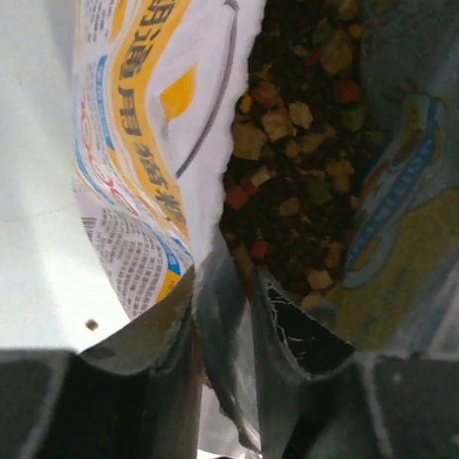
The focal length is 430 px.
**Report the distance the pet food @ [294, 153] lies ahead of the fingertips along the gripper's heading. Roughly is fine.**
12 cm

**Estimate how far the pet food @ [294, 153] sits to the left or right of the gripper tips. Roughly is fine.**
4 cm to the right

